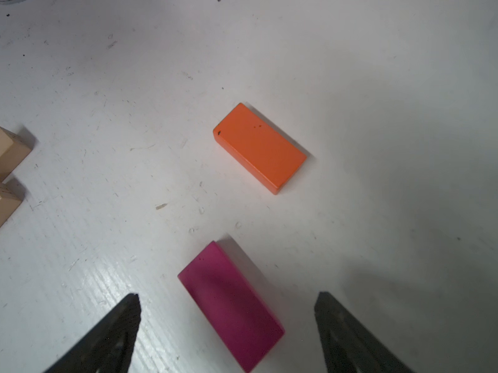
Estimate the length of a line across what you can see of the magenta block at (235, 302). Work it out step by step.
Real size ≈ 3.0 cm
Edges: (210, 322), (253, 289)
Apparent size = √((253 − 210)² + (322 − 289)²) = 54 px
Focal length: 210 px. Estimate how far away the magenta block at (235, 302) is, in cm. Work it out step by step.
Depth = focal length × real size ÷ apparent size = 210 × 3.0 ÷ 54 = 11.7 cm
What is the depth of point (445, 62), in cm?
16.2
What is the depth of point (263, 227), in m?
0.140
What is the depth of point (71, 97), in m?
0.184
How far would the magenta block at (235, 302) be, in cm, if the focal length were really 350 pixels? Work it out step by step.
Depth = focal length × real size ÷ apparent size = 350 × 3.0 ÷ 54 = 19.4 cm
